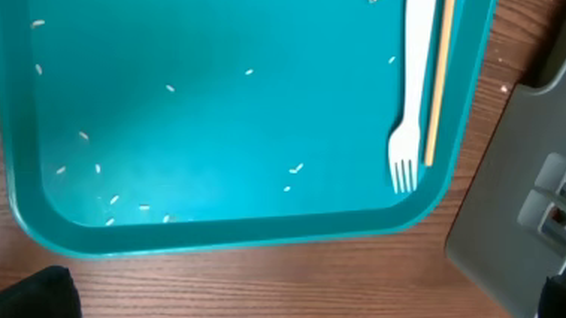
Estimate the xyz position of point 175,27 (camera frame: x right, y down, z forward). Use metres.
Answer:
(-0.062, -0.077, 0.281)

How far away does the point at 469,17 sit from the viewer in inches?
12.84

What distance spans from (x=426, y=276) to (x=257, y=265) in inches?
6.41

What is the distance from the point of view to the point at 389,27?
1.040 feet

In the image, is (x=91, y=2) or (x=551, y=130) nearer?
(x=91, y=2)

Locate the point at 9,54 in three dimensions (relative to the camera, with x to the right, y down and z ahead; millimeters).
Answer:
(-142, -55, 255)

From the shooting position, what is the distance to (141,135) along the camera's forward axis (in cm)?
30.3

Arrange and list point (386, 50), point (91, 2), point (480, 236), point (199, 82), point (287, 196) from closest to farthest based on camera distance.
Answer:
point (91, 2)
point (199, 82)
point (386, 50)
point (287, 196)
point (480, 236)

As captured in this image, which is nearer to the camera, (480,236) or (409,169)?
(409,169)

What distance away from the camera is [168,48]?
11.22 inches

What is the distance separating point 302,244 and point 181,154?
126 millimetres

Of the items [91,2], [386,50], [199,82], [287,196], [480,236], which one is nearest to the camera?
[91,2]

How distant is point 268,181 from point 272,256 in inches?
2.74

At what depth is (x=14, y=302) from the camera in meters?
0.080

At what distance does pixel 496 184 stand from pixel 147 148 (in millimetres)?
269

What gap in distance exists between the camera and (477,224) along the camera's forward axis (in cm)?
40.1

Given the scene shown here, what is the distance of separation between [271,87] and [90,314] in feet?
0.674

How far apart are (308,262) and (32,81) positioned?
0.236 meters

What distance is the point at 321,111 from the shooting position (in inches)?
13.02

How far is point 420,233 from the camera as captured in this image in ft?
1.364

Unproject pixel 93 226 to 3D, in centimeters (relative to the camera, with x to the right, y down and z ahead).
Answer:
(-12.1, 4.3, 32.2)

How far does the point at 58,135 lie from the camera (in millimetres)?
290

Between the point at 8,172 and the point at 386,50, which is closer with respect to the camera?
the point at 8,172
